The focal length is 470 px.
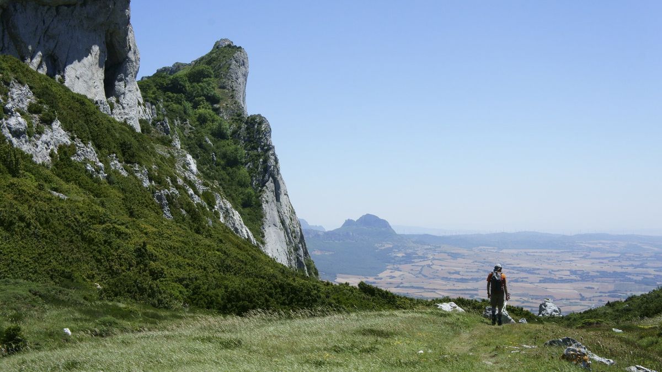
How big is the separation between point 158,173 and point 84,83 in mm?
17495

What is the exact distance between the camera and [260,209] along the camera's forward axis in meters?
73.9

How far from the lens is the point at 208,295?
28.7 m

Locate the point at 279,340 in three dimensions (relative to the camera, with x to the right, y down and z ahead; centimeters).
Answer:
(-176, 526, 1597)

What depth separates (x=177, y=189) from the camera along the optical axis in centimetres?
4850

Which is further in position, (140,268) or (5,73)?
(5,73)

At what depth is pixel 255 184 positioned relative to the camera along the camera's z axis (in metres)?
78.2

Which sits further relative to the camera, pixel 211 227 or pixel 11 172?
pixel 211 227

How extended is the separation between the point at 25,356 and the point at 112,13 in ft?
177

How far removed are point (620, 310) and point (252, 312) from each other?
2880 centimetres

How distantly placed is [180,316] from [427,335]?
1327 cm

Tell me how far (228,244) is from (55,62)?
98.2 ft

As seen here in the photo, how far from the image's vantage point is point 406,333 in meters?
18.1

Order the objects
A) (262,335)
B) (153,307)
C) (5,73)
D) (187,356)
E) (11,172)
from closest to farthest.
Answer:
(187,356)
(262,335)
(153,307)
(11,172)
(5,73)

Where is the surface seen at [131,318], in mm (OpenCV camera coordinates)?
(-9454, 6260, 22156)

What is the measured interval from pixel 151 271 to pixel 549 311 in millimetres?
34883

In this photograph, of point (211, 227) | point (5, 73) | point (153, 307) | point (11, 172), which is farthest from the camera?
point (211, 227)

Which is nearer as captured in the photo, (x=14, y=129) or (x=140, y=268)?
(x=140, y=268)

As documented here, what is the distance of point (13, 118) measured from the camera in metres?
35.7

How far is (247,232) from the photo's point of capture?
61.2 metres

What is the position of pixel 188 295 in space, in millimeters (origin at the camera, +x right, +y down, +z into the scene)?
(-8672, 6643, 28500)

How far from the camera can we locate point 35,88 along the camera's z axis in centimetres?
4122

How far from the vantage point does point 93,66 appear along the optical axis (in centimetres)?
5741
